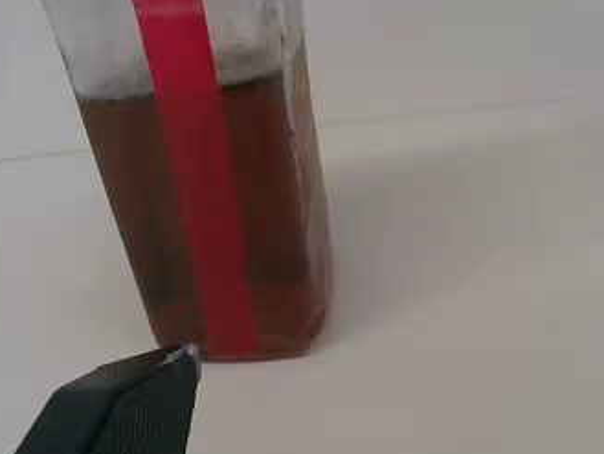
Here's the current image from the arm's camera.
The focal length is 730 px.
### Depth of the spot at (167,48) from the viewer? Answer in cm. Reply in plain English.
The depth is 14.7 cm.

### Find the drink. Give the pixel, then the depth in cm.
(228,215), 16.4 cm

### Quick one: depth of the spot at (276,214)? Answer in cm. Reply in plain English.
Around 16.3 cm.

